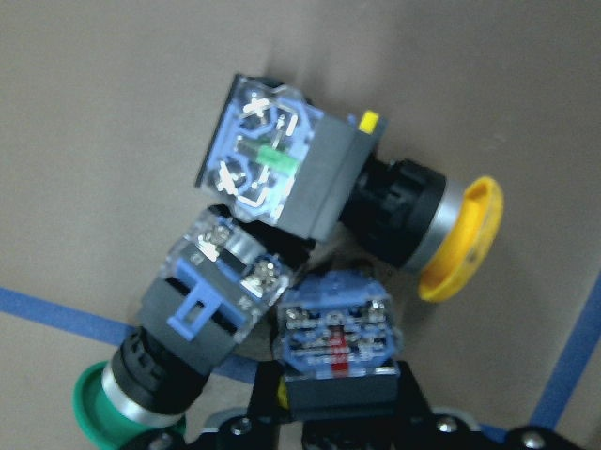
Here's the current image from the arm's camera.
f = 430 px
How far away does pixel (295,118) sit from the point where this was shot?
11.2 centimetres

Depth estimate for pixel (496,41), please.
12.9 centimetres

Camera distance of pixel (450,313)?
15.0 centimetres

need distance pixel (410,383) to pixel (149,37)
13.7 centimetres

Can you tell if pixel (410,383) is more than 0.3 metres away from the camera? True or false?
False

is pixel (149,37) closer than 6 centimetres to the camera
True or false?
False

